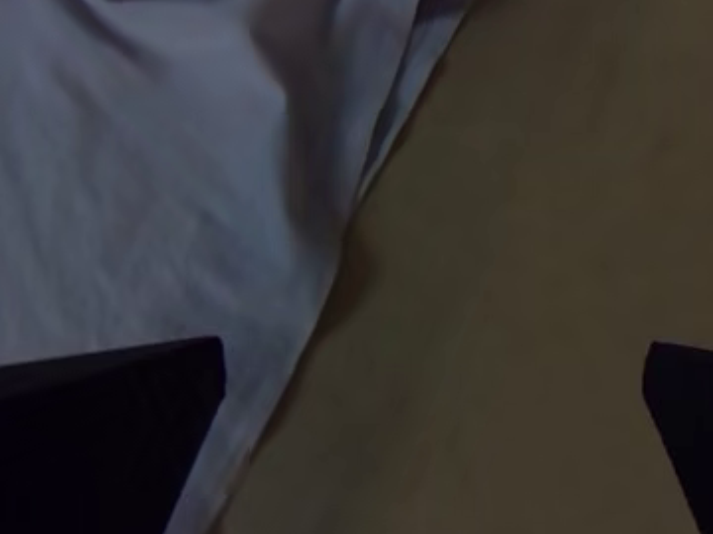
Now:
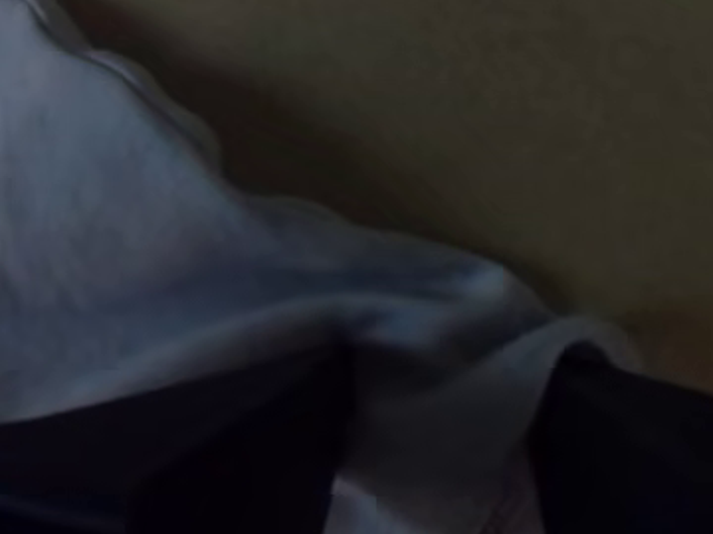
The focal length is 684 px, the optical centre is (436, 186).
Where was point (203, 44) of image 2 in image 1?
out of view
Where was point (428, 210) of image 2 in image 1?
out of view
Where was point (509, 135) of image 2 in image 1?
out of view
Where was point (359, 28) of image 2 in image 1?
out of view
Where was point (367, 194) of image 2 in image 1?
out of view
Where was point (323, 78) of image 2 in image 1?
out of view
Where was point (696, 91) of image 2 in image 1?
out of view
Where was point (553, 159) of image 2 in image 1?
out of view
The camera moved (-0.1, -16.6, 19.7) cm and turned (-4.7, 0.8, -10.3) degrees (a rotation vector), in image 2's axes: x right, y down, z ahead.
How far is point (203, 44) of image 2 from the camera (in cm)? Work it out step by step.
In image 1: out of view, so can't triangulate
Depth ≈ 12.1 cm
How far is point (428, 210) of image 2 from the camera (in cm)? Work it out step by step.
In image 1: out of view, so can't triangulate
Depth ≈ 12.0 cm
